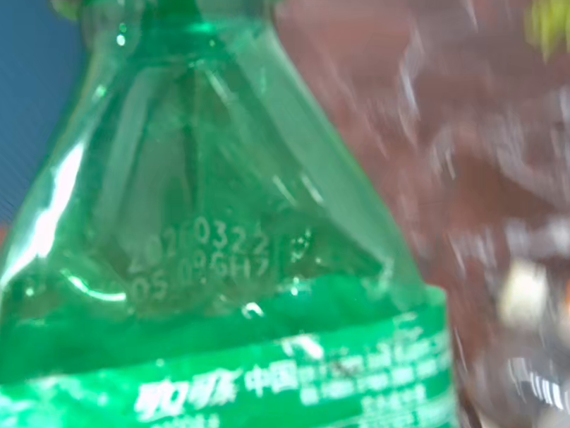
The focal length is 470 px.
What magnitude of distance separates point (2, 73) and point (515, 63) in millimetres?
388

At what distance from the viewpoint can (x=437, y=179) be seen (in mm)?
374

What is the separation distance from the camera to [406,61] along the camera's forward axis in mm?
428

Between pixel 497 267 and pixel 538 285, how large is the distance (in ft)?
0.134

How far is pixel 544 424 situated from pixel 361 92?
0.258 m

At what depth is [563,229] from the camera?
1.166 feet

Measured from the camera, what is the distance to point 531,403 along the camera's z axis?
0.257 metres

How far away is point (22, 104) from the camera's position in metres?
0.254

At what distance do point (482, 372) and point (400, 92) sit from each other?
22.2 centimetres

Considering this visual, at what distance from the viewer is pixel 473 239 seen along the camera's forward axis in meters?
0.352

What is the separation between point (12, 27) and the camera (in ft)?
0.722

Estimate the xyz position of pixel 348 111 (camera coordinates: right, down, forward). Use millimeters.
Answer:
(49, -77, 403)

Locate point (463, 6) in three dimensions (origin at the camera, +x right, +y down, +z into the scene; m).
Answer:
(0.155, -0.172, 0.457)

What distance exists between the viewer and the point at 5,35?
22.1cm

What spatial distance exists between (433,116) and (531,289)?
0.153 metres

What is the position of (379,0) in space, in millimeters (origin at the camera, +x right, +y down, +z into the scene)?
(84, -184, 463)

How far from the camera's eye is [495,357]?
10.80 inches
